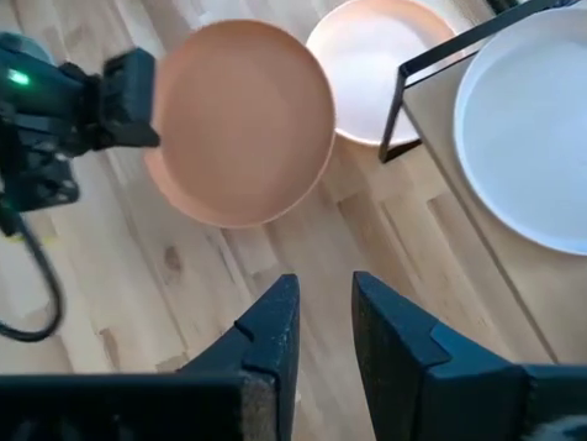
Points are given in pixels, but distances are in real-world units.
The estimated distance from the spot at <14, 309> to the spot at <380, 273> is 43 cm.
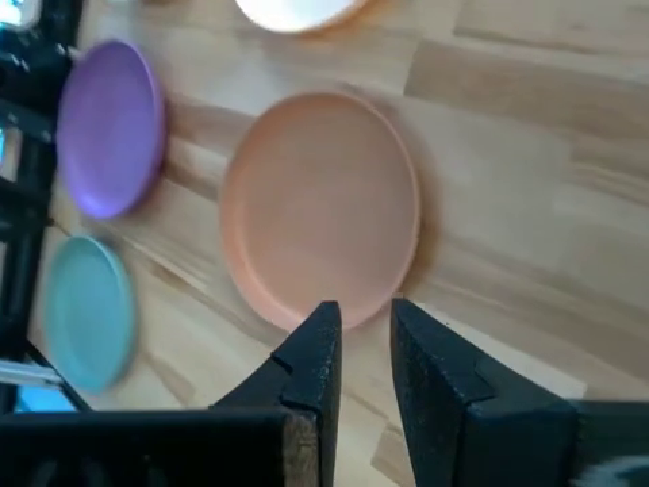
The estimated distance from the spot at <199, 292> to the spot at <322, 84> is 23 cm.
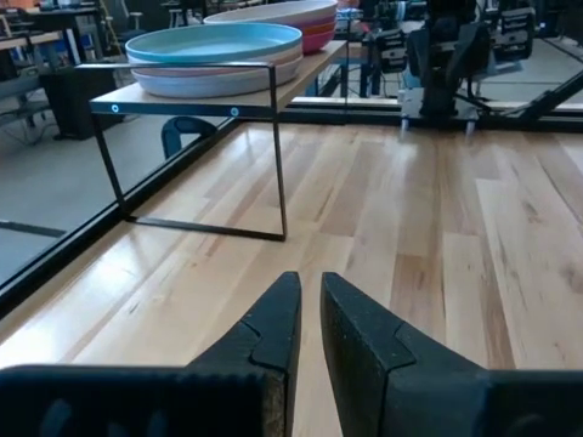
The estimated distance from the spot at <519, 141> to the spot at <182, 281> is 57 cm.
